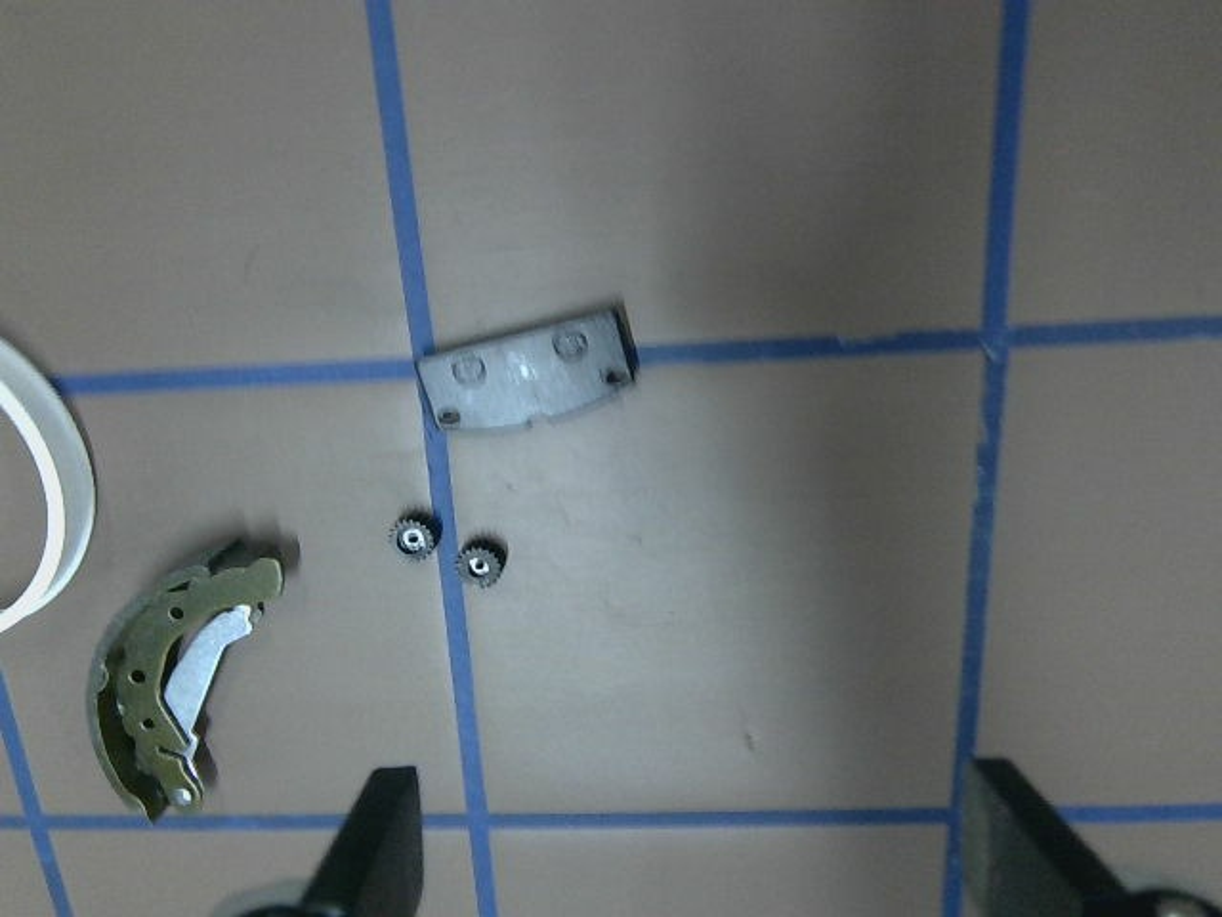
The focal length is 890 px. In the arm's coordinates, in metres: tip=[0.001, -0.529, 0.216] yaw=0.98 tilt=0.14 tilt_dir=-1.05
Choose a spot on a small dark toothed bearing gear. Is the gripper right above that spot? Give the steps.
Small dark toothed bearing gear: pixel (482, 558)
Where the gripper would land: (680, 464)
Offset right in the picture ≈ -0.090 m
Offset up in the picture ≈ -0.042 m
Picture right, in the arm's axes = (cos(yaw), sin(yaw)) = (cos(0.98), sin(0.98)) = (0.557, 0.830)
Picture up, in the arm's axes = (-sin(yaw), cos(yaw)) = (-0.830, 0.557)
Move = offset right * picture right + offset up * picture up = -0.090 * (0.557, 0.830) + (-0.042) * (-0.830, 0.557) = (-0.015, -0.098) m
New position = tip + move = (0.001, -0.529) + (-0.015, -0.098) = (-0.014, -0.627) m
Distance to move = sqrt((-0.015)^2 + (-0.098)^2) = 0.099 m
Lined up (within 0.02 m)? 0.099 >= 0.02, so no
